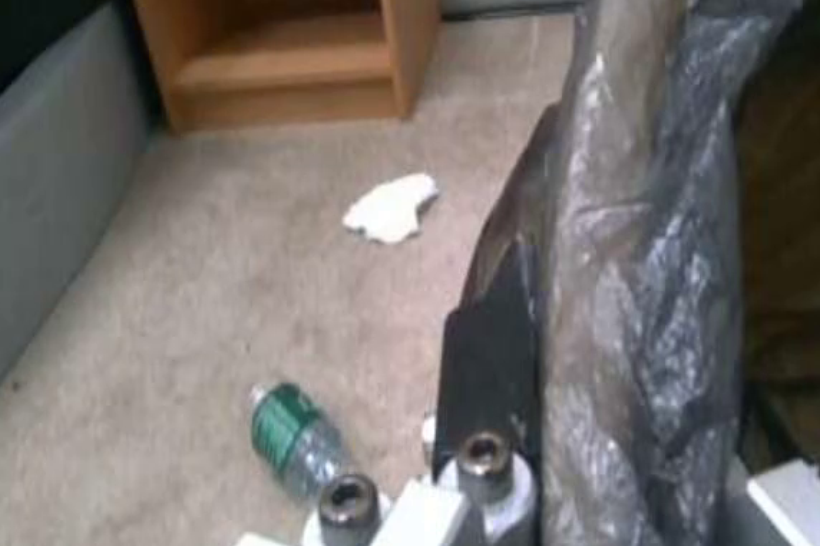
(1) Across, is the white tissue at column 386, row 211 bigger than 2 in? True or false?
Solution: True
